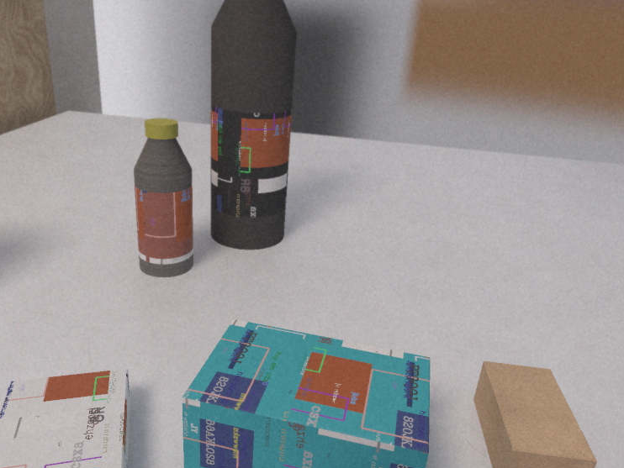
Kindly provide the distance between pixel column 182, row 160 and the box at column 530, row 428. No need to be exact.
361 mm.
farther from camera: the box at column 530, row 428 or the bottle at column 163, row 202?
The bottle.
How much farther from the viewer is pixel column 594, row 381 than pixel column 314, row 392? No need to be exact.
131 mm.
Depth of pixel column 226, row 62 from the viewer? No need to be exact.
515 mm.
Distance from camera: which is greater, pixel column 182, row 160 or pixel column 240, row 433?
Pixel column 182, row 160.
If I drew a straight line from the bottle at column 163, row 202 to pixel column 594, row 381, how long would it be? No need to be exact.
402 mm.
